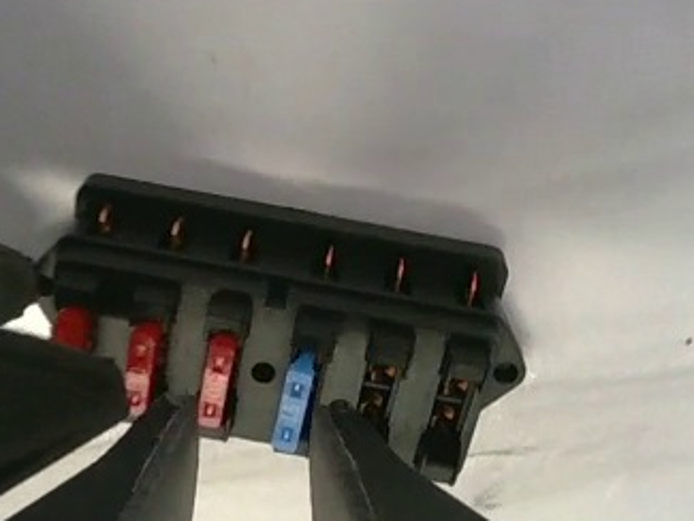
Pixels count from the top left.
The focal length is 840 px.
<question>By how much, and which way, is the blue fuse located at (x=297, y=389) off to the side of the gripper (centimeters)?</question>
<answer>1.1 cm to the right</answer>
<question>In the direction the fingers point, how far is the blue fuse located at (x=297, y=389) ahead of the jaws (centimeters)?</question>
<answer>1.7 cm</answer>
